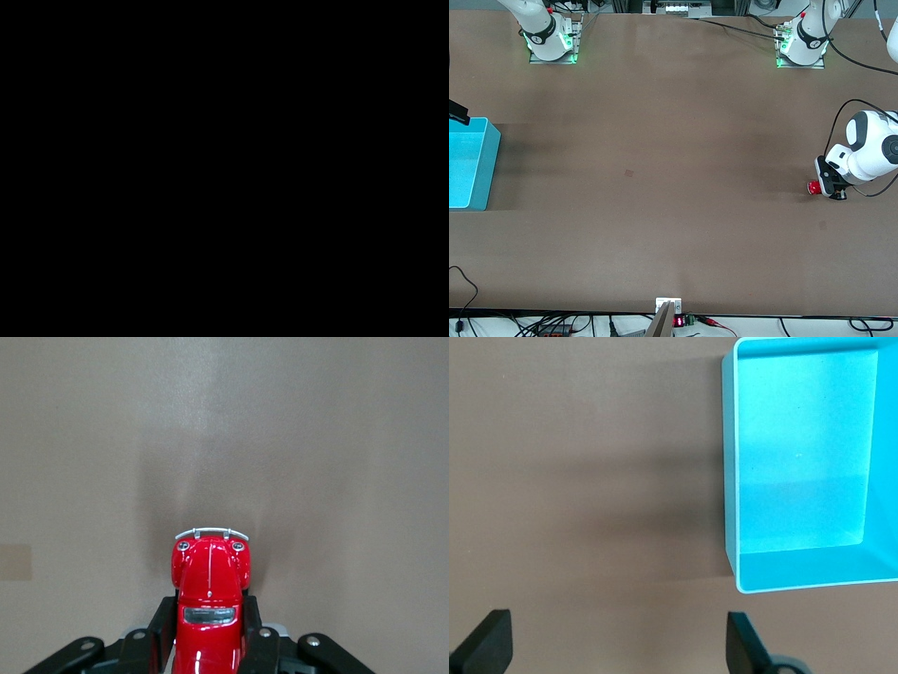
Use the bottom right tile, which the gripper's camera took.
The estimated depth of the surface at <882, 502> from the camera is 54.7 cm.
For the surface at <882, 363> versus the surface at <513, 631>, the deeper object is the surface at <513, 631>.
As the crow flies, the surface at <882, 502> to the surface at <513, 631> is 60.3 cm.
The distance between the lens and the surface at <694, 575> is 59.4 cm.
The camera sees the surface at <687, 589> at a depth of 60.0 cm.
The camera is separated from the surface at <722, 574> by 59.8 cm.
